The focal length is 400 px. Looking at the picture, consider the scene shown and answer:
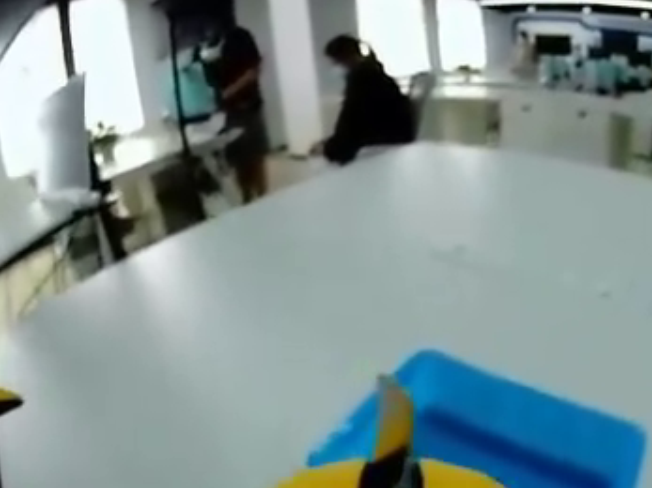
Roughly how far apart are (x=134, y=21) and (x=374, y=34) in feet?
9.140

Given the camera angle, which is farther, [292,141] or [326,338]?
[292,141]

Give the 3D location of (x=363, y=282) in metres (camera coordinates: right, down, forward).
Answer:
(0.044, 0.046, 0.468)

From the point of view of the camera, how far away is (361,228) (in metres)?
0.612

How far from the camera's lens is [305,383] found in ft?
1.088

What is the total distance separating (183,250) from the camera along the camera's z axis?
65.2cm

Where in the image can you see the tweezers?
(395,434)

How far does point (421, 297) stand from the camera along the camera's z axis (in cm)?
42.0

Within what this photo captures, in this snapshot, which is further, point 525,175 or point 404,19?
point 404,19

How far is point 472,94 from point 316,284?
2651mm

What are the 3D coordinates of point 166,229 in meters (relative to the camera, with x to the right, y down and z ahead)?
(-1.038, -0.098, 2.441)

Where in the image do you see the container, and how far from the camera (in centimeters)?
(534, 445), 21.5 centimeters

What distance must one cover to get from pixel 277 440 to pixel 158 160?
1802 mm

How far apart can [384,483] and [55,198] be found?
0.905 m

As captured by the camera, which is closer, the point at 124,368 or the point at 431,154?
the point at 124,368

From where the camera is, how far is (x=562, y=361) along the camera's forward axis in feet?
0.955

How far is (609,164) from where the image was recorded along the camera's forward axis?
76.36 inches

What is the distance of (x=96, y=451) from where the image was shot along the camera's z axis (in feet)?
0.916

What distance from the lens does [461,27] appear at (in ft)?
15.948
